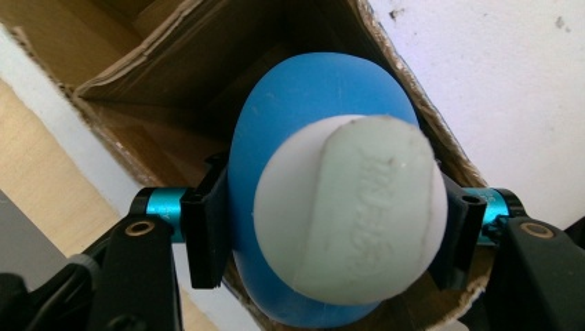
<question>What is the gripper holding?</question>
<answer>It is holding a blue bottle with a white cap between its two black fingers.</answer>
<question>What's the camera's distance to the point at column 124, row 153?</question>
<answer>103 mm</answer>
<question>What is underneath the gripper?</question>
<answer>An open cardboard box with dividers</answer>
<question>What's the distance from my viewpoint to the point at column 71, row 91?</question>
<answer>102 mm</answer>
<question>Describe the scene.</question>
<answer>A black gripper with bright blue-green parts has its fingers on either side of a blue, white-capped bottle, seen from above. Below is an open cardboard box with a divider inside. White and light wood-coloured surfaces show around the edges.</answer>
<question>What's the distance from my viewpoint to the point at column 290, row 215?</question>
<answer>65 mm</answer>
<question>Looking at this photo, what's the depth of the box at column 138, row 83?</question>
<answer>120 mm</answer>
